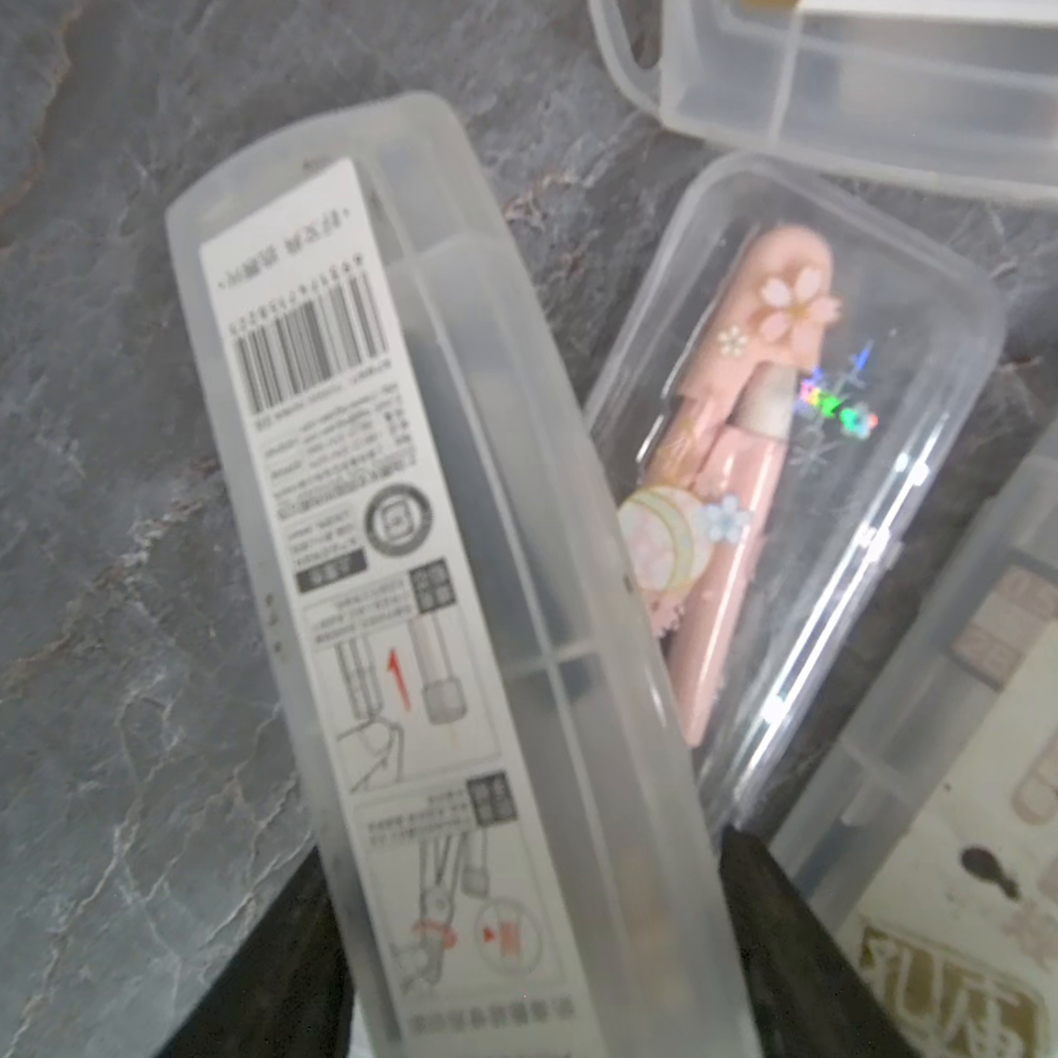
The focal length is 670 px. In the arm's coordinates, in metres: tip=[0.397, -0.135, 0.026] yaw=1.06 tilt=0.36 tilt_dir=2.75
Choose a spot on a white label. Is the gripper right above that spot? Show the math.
White label: at (476, 942)
Spot straight below the gripper: (543, 858)
Gap right in the image ≈ -0.007 m
Gap up in the image ≈ 0.006 m, ignoring height (the point only appears below the landing spot because of the viewpoint)
Image right, in the arm's axes = (cos(yaw), sin(yaw)) = (cos(1.06), sin(1.06)) = (0.489, 0.872)
Image up, in the arm's axes = (-sin(yaw), cos(yaw)) = (-0.872, 0.489)
Move = gap right × image right + gap up × image up = -0.007 × (0.489, 0.872) + 0.006 × (-0.872, 0.489) = (-0.009, -0.003) m
Target = tip + move = (0.397, -0.135) + (-0.009, -0.003) = (0.388, -0.138) m
Distance to move = √((-0.009)² + (-0.003)²) = 0.009 m
Lined up (within 0.02 m)? 0.009 < 0.02, so yes
